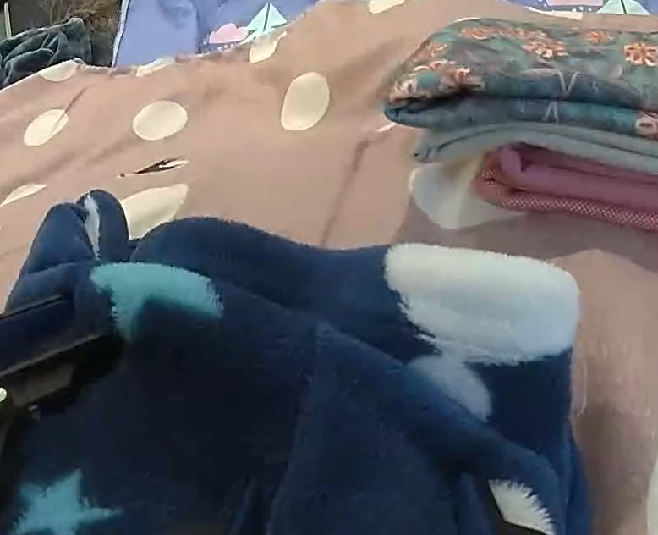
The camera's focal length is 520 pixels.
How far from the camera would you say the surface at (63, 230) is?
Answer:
21.5 cm
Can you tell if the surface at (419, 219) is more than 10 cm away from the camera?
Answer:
yes
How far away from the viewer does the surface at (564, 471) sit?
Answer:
11.2 cm
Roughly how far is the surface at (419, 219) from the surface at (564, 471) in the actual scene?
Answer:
13.4 cm
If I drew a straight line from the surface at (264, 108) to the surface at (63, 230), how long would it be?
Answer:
41.1 cm
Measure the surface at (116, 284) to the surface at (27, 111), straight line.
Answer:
70.8 cm
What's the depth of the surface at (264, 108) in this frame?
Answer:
58.8 cm
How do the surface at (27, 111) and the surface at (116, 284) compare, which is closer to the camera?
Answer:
the surface at (116, 284)
